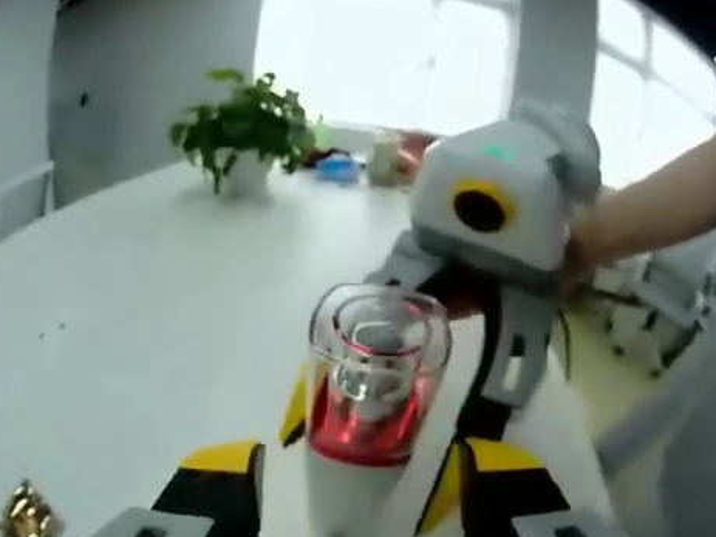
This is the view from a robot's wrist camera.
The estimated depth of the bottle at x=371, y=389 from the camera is 3.4in.
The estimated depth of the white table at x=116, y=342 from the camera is 10.9in.
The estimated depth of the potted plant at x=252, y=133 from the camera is 27.1in.
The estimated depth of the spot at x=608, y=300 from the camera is 83.5in.
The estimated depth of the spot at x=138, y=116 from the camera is 81.2in.
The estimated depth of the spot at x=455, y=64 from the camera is 74.1in.
